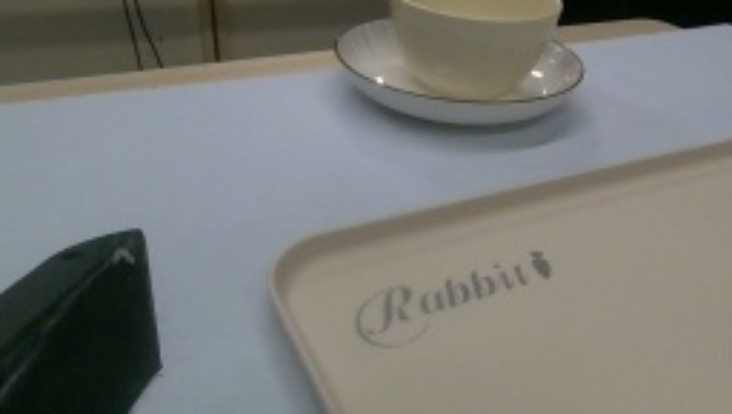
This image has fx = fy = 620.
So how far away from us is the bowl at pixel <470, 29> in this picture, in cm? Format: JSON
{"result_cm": 38.6}
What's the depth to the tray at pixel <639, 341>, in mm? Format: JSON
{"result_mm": 253}
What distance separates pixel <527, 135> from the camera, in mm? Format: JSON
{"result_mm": 417}
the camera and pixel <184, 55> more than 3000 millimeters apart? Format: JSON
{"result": false}
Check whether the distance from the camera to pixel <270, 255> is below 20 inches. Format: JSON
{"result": true}
